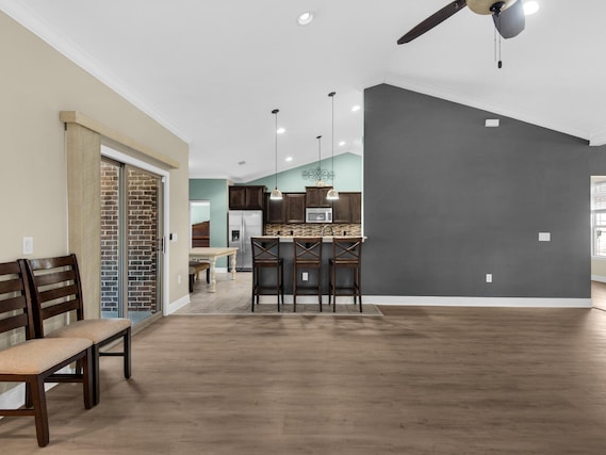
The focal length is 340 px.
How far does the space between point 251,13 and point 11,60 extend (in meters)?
1.82

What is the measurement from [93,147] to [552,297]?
6112 millimetres

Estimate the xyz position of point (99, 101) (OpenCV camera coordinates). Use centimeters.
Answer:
(-184, -113, 299)

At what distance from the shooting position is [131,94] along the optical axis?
3493 mm

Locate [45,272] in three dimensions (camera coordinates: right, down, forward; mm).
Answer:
(-1884, 327, 2413)

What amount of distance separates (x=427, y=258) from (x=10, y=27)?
5066 mm

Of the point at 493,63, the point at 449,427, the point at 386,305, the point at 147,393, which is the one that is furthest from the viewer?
the point at 386,305

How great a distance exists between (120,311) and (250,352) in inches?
62.3

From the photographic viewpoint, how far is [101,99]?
9.91 ft

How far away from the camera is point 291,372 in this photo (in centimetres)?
269

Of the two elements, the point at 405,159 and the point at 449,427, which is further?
the point at 405,159

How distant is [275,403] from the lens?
2224mm

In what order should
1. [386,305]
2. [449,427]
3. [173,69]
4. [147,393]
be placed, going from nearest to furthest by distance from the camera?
[449,427], [147,393], [173,69], [386,305]

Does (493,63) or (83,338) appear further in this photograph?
(493,63)

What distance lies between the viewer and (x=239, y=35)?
316 centimetres

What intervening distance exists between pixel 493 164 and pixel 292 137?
12.5 ft

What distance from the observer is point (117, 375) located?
8.59ft

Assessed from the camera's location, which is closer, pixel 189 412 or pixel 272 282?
pixel 189 412

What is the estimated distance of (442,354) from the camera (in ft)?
10.2

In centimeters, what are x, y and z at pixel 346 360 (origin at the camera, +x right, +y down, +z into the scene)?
(38, 116, 293)

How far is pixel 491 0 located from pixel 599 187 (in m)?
7.42

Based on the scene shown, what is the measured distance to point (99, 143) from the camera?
280 centimetres

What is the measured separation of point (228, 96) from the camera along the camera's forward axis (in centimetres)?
436
